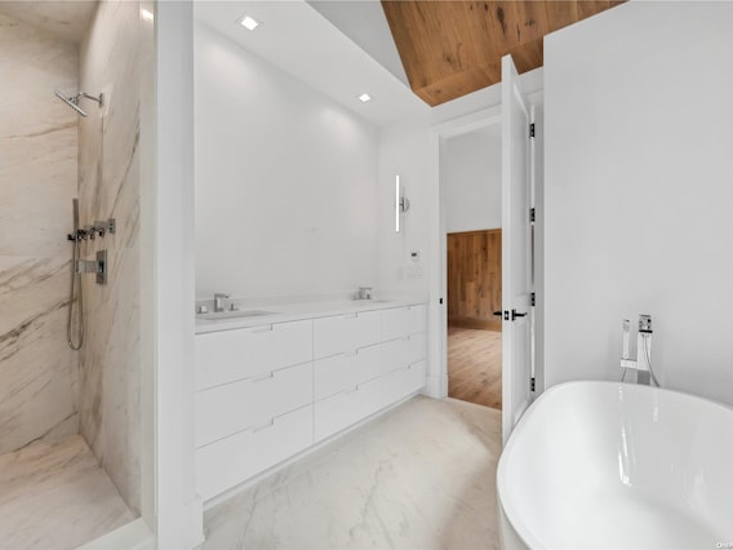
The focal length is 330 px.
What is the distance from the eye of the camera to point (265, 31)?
2.10 meters

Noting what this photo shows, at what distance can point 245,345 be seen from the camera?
157 centimetres

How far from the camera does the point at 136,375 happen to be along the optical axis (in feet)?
4.25

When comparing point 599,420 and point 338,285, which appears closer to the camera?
point 599,420

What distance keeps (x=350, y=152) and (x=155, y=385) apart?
256 centimetres

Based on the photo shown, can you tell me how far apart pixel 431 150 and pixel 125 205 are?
2464 millimetres

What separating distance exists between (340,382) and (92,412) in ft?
4.73

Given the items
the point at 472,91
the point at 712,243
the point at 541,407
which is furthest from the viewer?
the point at 472,91

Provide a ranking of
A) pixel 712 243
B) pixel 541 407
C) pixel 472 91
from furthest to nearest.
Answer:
pixel 472 91 > pixel 712 243 > pixel 541 407

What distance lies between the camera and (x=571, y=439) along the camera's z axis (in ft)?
5.32

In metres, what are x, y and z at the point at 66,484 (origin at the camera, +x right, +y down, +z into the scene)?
(-1.45, 1.01, 1.53)

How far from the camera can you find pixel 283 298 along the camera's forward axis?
249 centimetres

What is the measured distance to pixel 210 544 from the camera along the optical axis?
129cm

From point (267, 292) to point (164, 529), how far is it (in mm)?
1461

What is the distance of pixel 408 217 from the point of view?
3201mm

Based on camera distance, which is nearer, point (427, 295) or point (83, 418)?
point (83, 418)

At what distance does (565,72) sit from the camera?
2134 mm

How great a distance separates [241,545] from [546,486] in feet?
3.95

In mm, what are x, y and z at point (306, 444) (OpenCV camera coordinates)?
(-348, 967, 1875)

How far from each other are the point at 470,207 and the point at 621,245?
4.15 metres

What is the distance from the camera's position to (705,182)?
1749 mm

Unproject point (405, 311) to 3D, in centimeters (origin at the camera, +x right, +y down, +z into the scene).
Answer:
(31, 30, 274)
